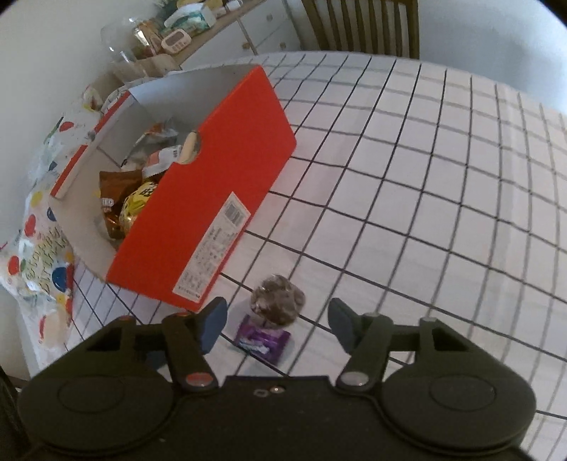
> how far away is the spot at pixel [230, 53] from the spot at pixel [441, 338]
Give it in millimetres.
Approximately 833 millimeters
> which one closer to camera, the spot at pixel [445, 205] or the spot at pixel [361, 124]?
The spot at pixel [445, 205]
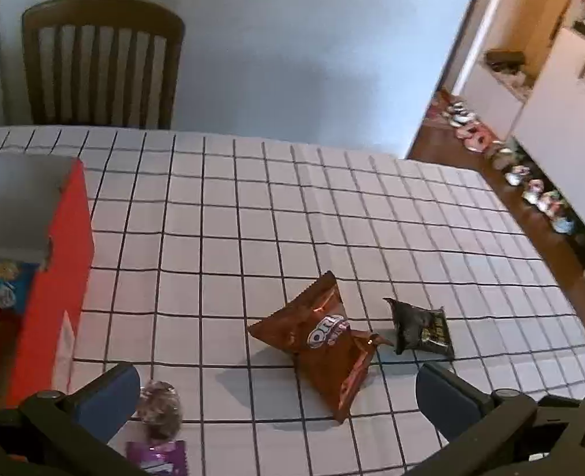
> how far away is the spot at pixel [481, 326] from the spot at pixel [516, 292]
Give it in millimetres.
Approximately 91 millimeters
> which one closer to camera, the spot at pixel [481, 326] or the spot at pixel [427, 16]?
The spot at pixel [481, 326]
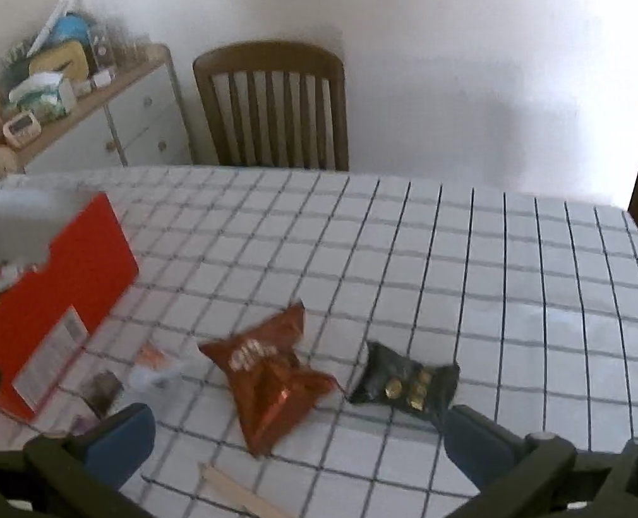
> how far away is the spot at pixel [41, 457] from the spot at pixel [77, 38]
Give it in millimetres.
Approximately 1268 millimeters
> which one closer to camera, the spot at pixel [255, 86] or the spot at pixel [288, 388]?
The spot at pixel [288, 388]
